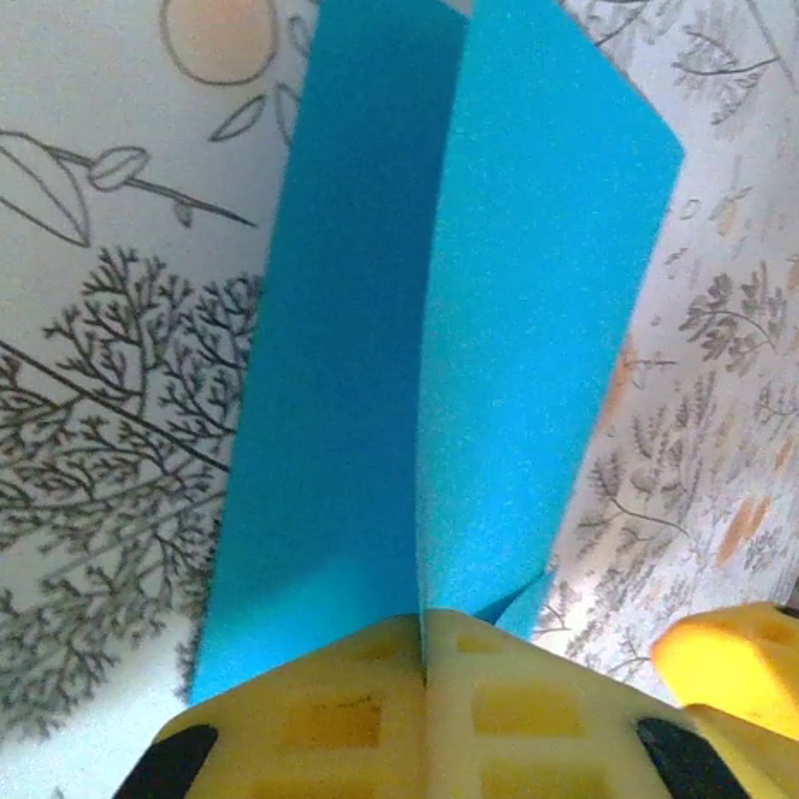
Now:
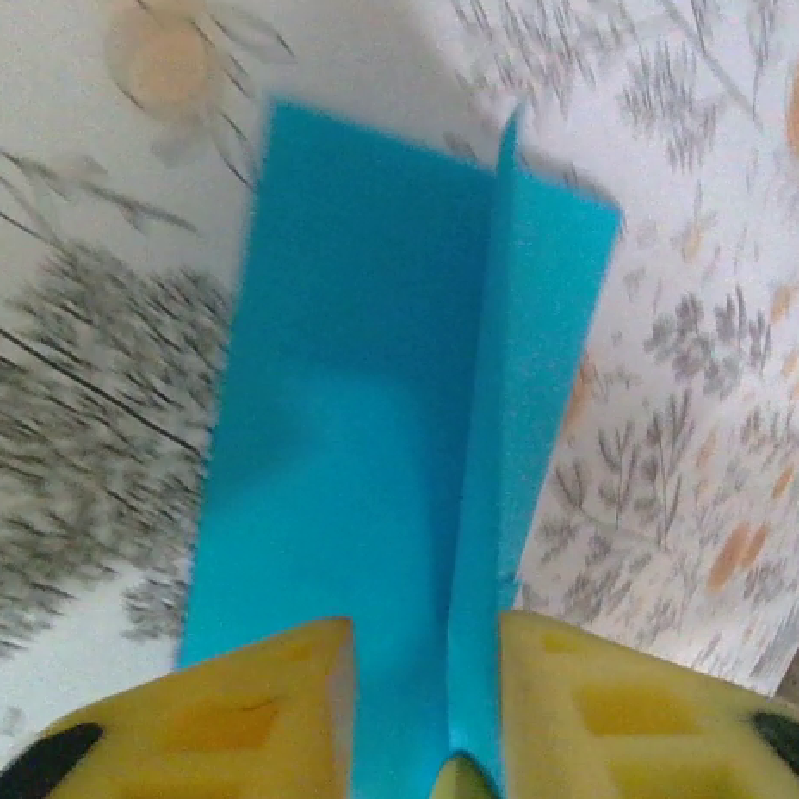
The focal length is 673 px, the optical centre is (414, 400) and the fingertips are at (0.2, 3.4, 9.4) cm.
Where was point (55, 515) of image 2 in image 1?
[99, 572]
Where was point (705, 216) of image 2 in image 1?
[740, 187]
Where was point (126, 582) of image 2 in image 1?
[177, 636]
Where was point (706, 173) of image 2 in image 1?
[745, 140]
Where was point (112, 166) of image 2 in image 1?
[161, 151]
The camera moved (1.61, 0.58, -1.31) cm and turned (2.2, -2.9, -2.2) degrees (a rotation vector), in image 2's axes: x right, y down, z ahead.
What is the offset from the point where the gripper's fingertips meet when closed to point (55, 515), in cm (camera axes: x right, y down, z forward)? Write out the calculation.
Match in image 1: (99, 572)
Lens distortion: small
Corrected for the turn = (99, 572) rotated by (-2.2, 2.9, 2.2) degrees = (130, 584)
Shift in x = 130 - 55 = 75 px
Pixels from centre = 130 - 414 = -284 px
Depth = (focal length * move right - pixels from centre * move ahead) / shift = (673 * 1.61 - (-284) * (-1.31)) / 75 = (1083.53 - 372.04) / 75 = 711.49 / 75 = 9.5 cm
Right of the camera = (x - centre x) * depth / focal length = (55 - 414) * 9.5 / 673 = -5.1 cm
Down from the camera = (y - centre y) * depth / focal length = (515 - 400) * 9.5 / 673 = 1.6 cm
From the fingertips = (right, down, depth) - fingertips = (-5.1, 1.6, 9.5) - (0.2, 3.4, 9.4) = (-5.3, -1.8, 0.1) cm
Between the fingers? no
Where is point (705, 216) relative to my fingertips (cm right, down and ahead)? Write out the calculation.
Match in image 1: (740, 187)
Lens distortion: small
Corrected for the turn = (740, 187) rotated by (-2.2, 2.9, 2.2) degrees = (787, 223)
Shift in x = 787 - 705 = 82 px
Pixels from centre = 787 - 414 = 373 px
Depth = (focal length * move right - pixels from centre * move ahead) / shift = (673 * 1.61 - 373 * (-1.31)) / 82 = (1083.53 - (-488.63)) / 82 = 1572.16 / 82 = 19.2 cm
Right of the camera = (x - centre x) * depth / focal length = (705 - 414) * 19.2 / 673 = 8.3 cm
Down from the camera = (y - centre y) * depth / focal length = (216 - 400) * 19.2 / 673 = -5.2 cm
From the fingertips = (right, down, depth) - fingertips = (8.3, -5.2, 19.2) - (0.2, 3.4, 9.4) = (8.1, -8.6, 9.8) cm
Between the fingers? no
